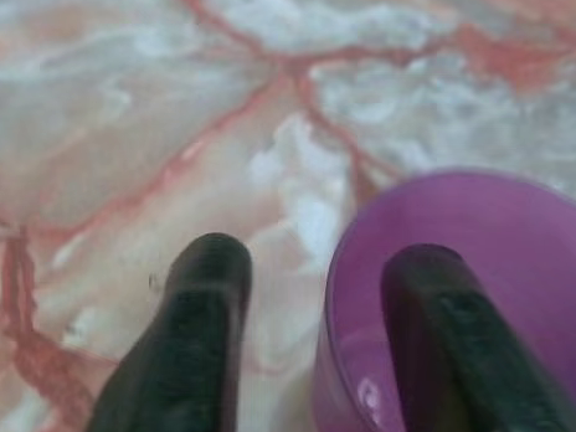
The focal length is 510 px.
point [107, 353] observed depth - 16.8 cm
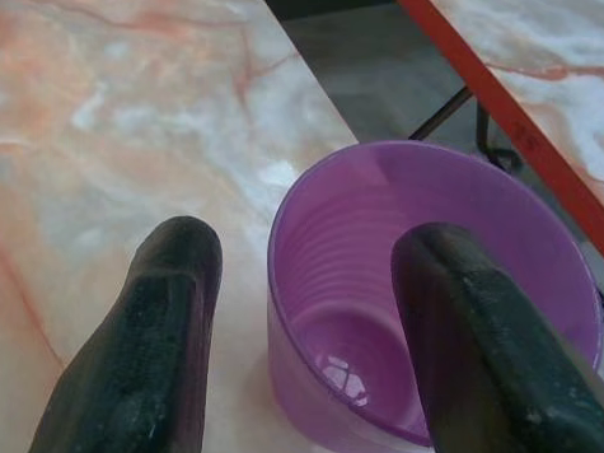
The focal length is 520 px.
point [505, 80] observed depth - 26.6 cm
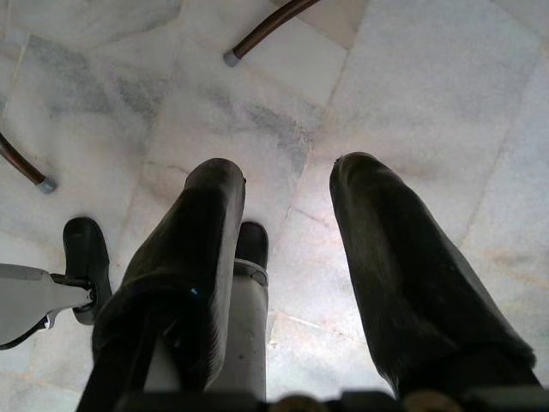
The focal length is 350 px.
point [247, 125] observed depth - 63.1 cm
